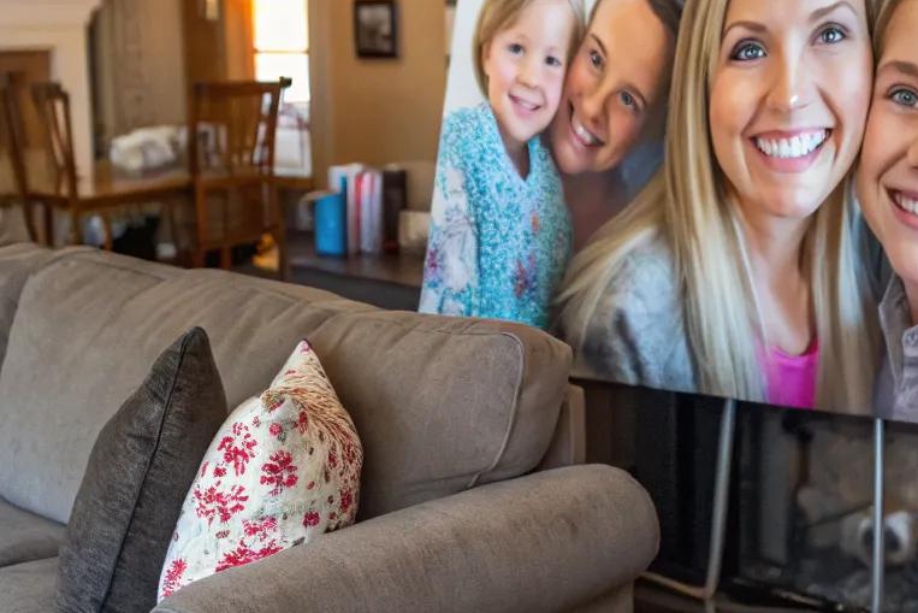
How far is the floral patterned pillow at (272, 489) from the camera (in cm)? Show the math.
Endpoints: (305, 341), (157, 602)
Real size ≈ 41.7 cm
Size in the image = √((305 - 157)² + (602 - 341)²) = 300 px
Focal length ≈ 1450 px
Distance from the camera = focal length × real size / size in the image = 1450 × 41.7 / 300 = 201.6 cm
